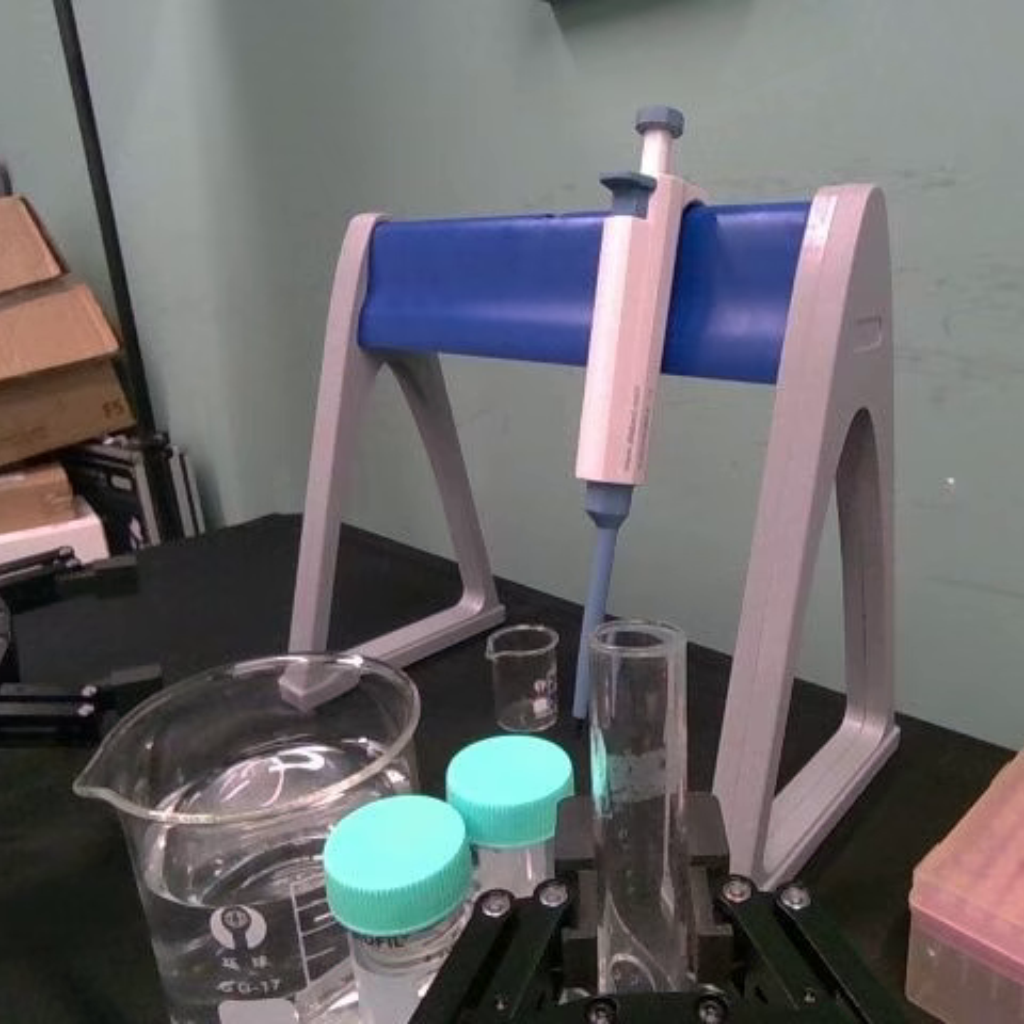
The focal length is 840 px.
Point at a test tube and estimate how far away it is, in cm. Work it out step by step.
Location: (634, 656)
Opposite edges: (596, 807), (684, 806)
Size in the image = √((684 - 596)² + (807 - 806)²) = 88 px
Real size ≈ 1.6 cm
Depth = focal length · real size / size in the image = 840 · 1.6 / 88 = 15.3 cm
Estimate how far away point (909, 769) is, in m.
0.42
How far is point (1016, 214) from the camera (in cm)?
61.4
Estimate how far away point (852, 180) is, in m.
0.69
